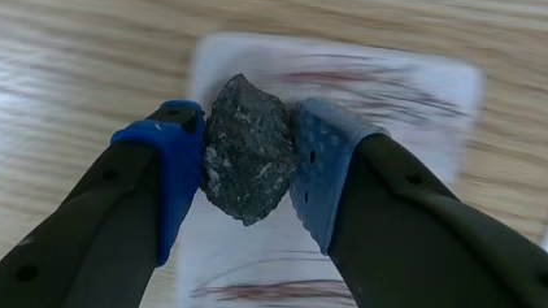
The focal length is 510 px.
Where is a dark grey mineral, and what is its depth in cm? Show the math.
Location: (249, 148)
Edges: (206, 126), (290, 179)
Span in pixels = sqrt((290 - 206)^2 + (179 - 126)^2) = 99 px
Physical span: about 2.5 cm
Distance = focal length * physical span / span in pixels = 510 * 2.5 / 99 = 12.9 cm
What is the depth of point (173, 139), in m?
0.113
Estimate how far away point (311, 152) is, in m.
0.123
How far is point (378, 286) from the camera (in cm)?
10.2
